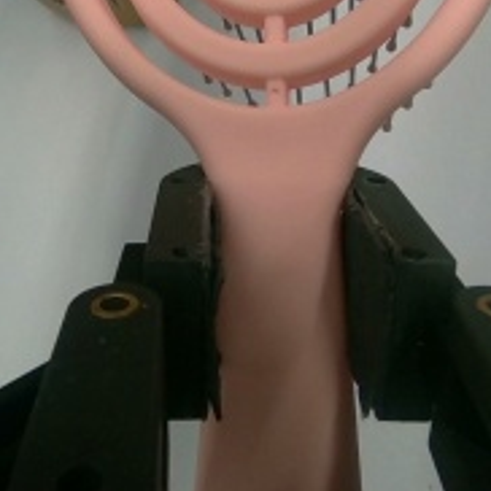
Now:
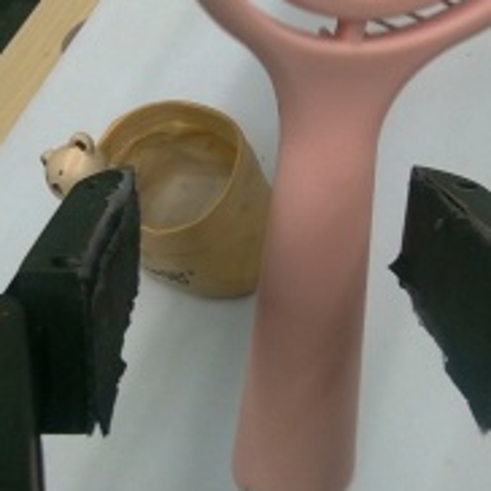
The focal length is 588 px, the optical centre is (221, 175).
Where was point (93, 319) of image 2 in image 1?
on the gripper
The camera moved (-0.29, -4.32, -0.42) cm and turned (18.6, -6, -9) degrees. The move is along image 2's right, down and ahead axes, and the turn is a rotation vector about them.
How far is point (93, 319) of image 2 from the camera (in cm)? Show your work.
In image 1: it moves with the camera, so can't triangulate
Depth ≈ 7.3 cm
